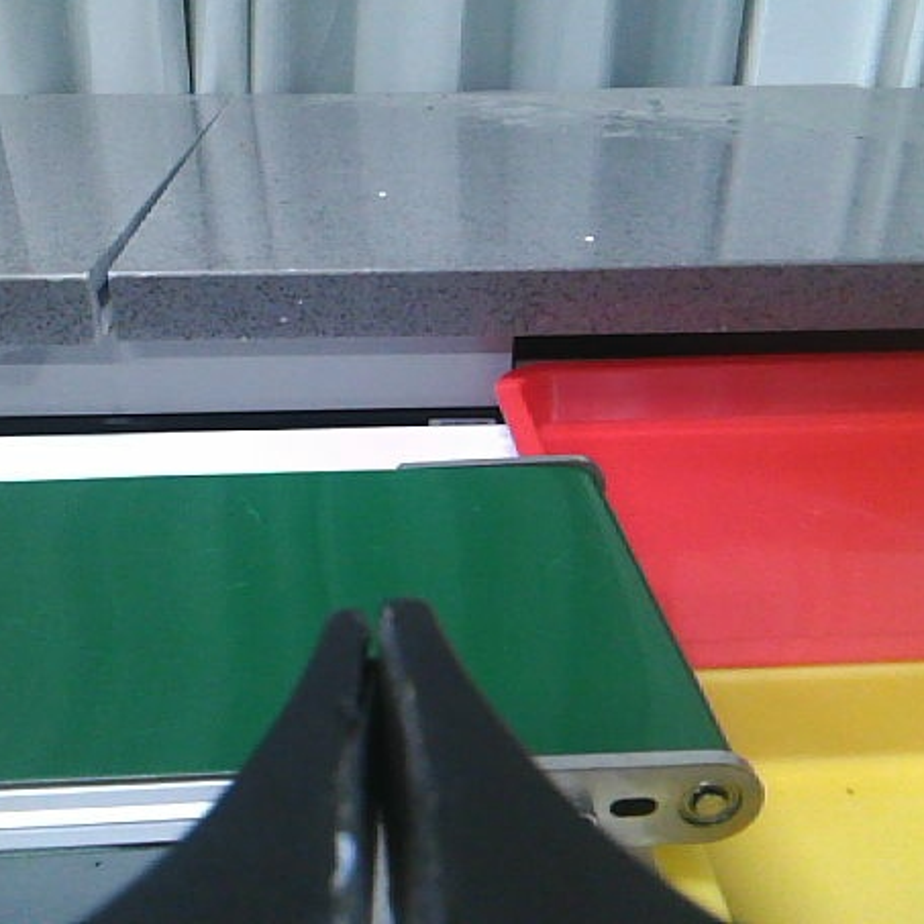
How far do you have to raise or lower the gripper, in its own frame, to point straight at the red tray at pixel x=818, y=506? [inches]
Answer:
For the arm to point straight at the red tray at pixel x=818, y=506, its up/down shift in gripper coordinates is 5.6 in down.
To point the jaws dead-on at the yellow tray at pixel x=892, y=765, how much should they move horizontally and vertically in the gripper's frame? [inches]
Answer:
To line the gripper up with the yellow tray at pixel x=892, y=765 in its own frame, it should move 6.7 in right and 6.2 in down.
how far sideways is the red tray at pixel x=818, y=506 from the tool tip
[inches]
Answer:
8.3 in right, roughly.
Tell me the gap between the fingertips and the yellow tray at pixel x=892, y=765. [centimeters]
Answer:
Around 29.2 cm to the yellow tray at pixel x=892, y=765.
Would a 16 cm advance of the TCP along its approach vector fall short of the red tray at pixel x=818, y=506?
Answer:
Yes
